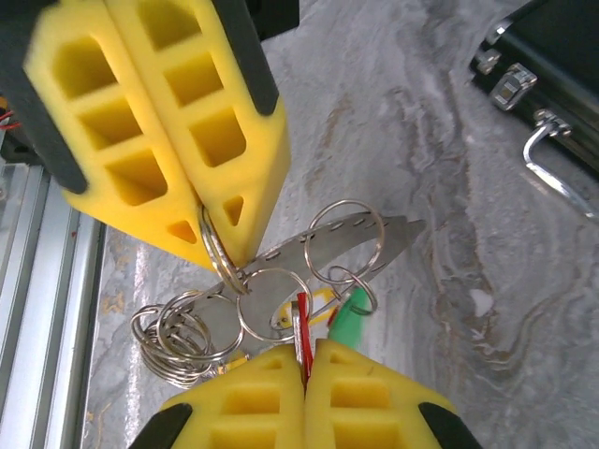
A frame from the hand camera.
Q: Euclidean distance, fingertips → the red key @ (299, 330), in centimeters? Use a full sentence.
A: The Euclidean distance from the gripper fingertips to the red key @ (299, 330) is 1.2 centimeters.
